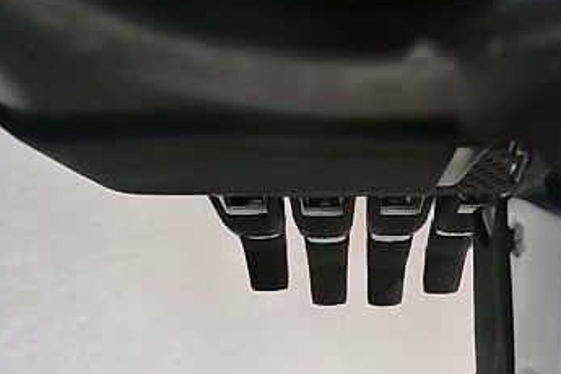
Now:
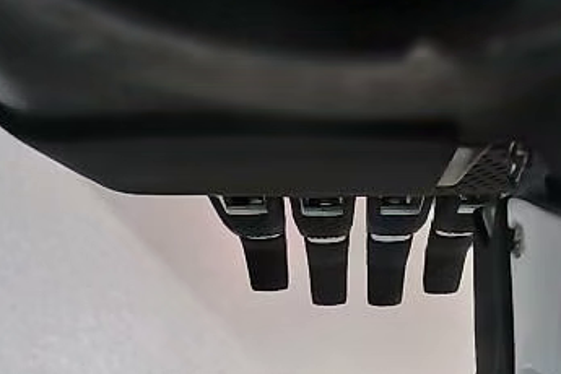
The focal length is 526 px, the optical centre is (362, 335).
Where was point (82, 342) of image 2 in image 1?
[121, 286]
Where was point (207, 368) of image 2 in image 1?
[242, 313]
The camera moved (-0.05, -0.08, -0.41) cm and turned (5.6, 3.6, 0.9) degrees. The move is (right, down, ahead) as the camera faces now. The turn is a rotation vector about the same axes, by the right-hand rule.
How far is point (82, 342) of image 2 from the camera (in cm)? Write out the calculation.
Same point in image 1: (121, 286)
Lens distortion: small
Without the rotation = (121, 286) rotated by (-5.6, -3.6, -0.9) degrees = (80, 341)
Parallax in x = 80 − 82 = -2 px, too small to triangulate
Depth ≈ 60.3 cm
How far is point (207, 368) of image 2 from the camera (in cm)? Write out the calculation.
Same point in image 1: (242, 313)
Lens distortion: small
Without the rotation = (242, 313) rotated by (-5.6, -3.6, -0.9) degrees = (207, 367)
Parallax in y = 367 − 368 = -1 px, too small to triangulate
Depth ≈ 69.9 cm
